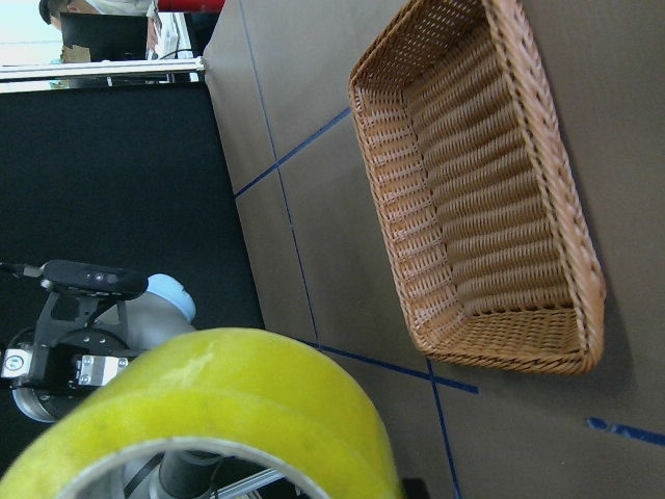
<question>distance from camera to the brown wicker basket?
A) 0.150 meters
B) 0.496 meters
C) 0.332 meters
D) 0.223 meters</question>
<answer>B</answer>
